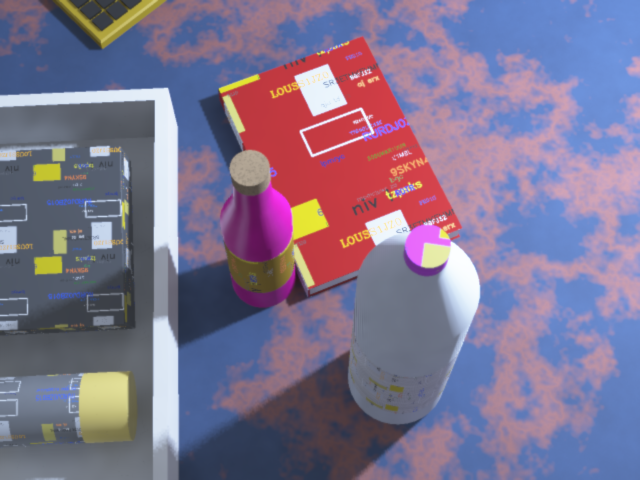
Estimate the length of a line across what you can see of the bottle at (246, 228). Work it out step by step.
Physical size: about 5.7 cm
Edges: (222, 230), (292, 226)
Apparent size = sqrt((292 - 222)^2 + (230 - 226)^2) = 70 px
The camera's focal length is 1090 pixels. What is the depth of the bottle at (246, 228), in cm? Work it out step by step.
Distance = focal length * physical size / apparent size = 1090 * 5.7 / 70 = 88.8 cm
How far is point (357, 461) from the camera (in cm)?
96.4
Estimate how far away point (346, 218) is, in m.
1.031
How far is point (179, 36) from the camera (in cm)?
113.5
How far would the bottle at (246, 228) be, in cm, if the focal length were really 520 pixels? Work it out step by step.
Distance = focal length * physical size / apparent size = 520 * 5.7 / 70 = 42.3 cm
